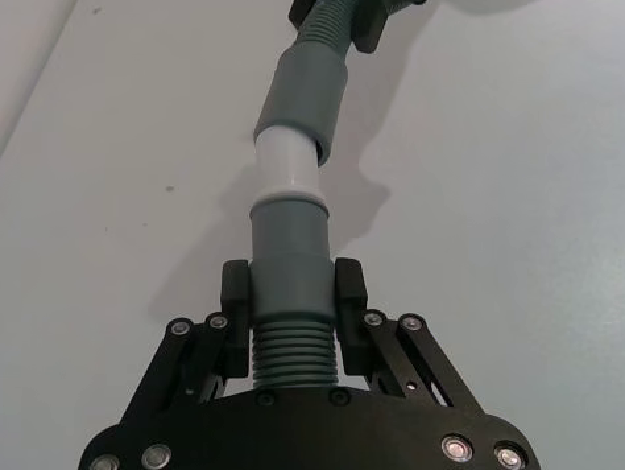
* **front-most of the surface at column 243, row 328, the surface at column 20, row 449:** The surface at column 243, row 328
* **distant one of the surface at column 29, row 215, the surface at column 89, row 64:** The surface at column 89, row 64
* **depth reading for the surface at column 161, row 198:** 346 millimetres
* **spatial distance the surface at column 115, row 189 to the surface at column 575, row 4:** 405 millimetres
* **viewer distance to the surface at column 575, row 4:** 445 millimetres
* **estimated depth of the surface at column 115, row 189:** 357 millimetres
